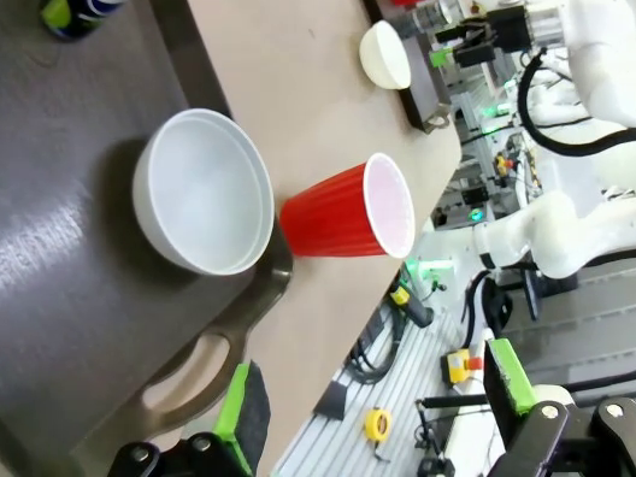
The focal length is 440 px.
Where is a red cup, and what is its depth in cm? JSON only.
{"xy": [358, 212], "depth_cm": 35.7}
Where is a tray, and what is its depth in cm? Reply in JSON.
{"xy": [82, 313], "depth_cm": 21.8}
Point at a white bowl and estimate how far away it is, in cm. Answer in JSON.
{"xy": [202, 194], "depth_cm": 30.8}
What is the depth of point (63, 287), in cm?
21.0
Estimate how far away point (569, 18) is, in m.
0.581
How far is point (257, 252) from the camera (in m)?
0.303
